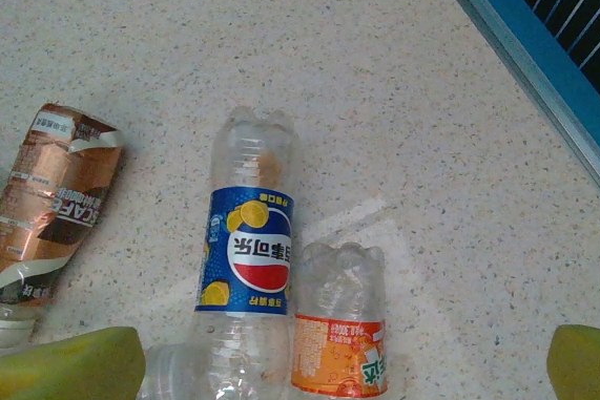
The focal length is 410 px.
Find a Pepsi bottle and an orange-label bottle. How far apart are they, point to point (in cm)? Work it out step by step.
Pepsi bottle: pixel (248, 253), depth ≈ 24.7 cm
Orange-label bottle: pixel (337, 355), depth ≈ 23.0 cm
Offset across the image ≈ 7.7 cm
Depth offset = 24.7 - 23.0 = 1.7 cm
Total distance = √(offset across the image² + depth offset²) = √(7.7² + 1.7²) = 7.9 cm
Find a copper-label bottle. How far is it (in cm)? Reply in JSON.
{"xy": [55, 206], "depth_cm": 27.3}
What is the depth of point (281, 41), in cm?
37.2
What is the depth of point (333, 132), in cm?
33.8
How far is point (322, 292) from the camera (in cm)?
24.3
